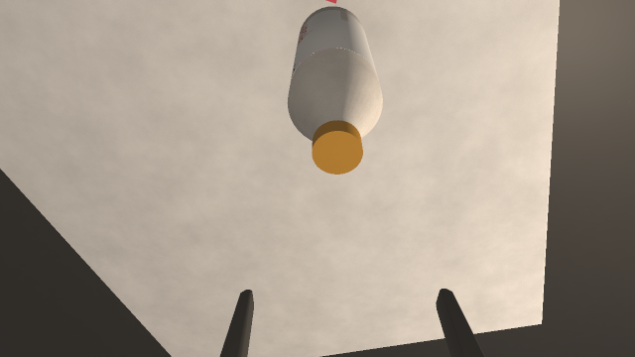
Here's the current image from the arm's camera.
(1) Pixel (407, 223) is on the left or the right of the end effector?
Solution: It's right for pixel (407, 223).
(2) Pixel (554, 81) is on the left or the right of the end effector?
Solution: It's right for pixel (554, 81).
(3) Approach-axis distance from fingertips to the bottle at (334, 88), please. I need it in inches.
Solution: Roughly 6.0 in ahead of the tips.
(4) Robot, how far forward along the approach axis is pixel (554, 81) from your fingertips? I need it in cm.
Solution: Pixel (554, 81): 31.9 cm.
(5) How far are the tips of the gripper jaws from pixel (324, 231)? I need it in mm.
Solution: Distance is 428 mm.
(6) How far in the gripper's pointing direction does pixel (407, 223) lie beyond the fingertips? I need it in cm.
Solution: Roughly 32.1 cm.
